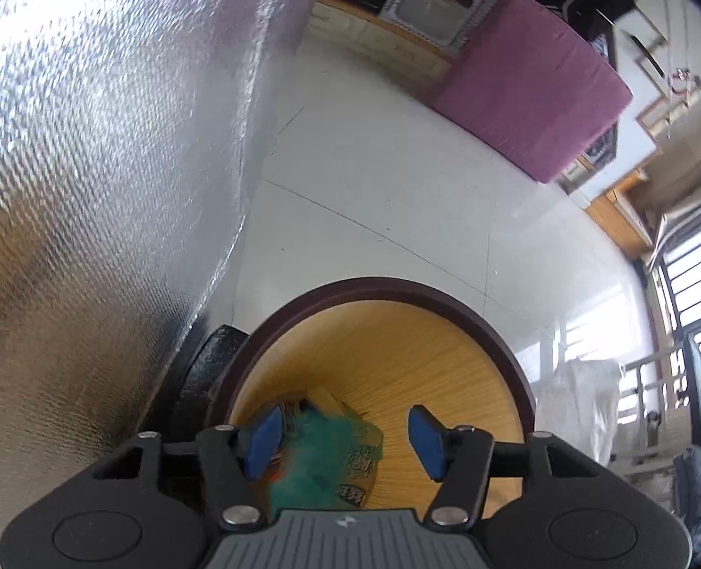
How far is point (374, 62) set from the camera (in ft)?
5.154

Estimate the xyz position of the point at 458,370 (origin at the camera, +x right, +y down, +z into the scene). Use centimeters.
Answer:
(9.3, 7.3, 28.9)

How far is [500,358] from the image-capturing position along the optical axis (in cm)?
26.0

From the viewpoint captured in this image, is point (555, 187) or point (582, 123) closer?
point (582, 123)

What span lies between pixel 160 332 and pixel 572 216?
6.612ft

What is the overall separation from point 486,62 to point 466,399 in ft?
4.943

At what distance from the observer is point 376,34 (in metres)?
1.453

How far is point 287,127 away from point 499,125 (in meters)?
0.997

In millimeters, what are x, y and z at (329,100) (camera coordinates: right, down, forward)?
(-78, -715, 1232)

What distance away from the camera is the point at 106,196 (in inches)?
5.57

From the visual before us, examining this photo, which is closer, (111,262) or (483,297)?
(111,262)

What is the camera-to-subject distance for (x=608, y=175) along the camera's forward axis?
1554 mm

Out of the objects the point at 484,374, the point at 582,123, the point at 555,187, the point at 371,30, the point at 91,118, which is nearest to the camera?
the point at 91,118

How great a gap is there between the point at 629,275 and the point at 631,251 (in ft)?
0.611

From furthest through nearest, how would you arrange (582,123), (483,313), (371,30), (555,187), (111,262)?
(555,187) → (371,30) → (582,123) → (483,313) → (111,262)

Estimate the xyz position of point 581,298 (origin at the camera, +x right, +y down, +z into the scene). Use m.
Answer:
(1.022, 0.031, 1.322)

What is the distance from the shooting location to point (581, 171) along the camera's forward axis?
1.653 metres

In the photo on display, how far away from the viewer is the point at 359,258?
3.012 feet

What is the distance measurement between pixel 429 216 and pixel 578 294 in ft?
2.645

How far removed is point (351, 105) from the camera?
1.270 metres

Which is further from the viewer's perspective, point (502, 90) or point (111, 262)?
point (502, 90)

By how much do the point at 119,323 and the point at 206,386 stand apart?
0.251 m

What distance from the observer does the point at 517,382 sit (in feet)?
0.838
